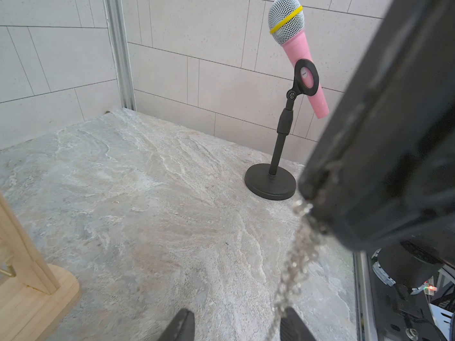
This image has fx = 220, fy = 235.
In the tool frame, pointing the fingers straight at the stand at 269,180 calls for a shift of 2.6 in right and 3.9 in down.
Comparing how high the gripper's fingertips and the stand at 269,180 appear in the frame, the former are lower.
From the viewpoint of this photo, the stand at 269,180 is 18.0 in away.
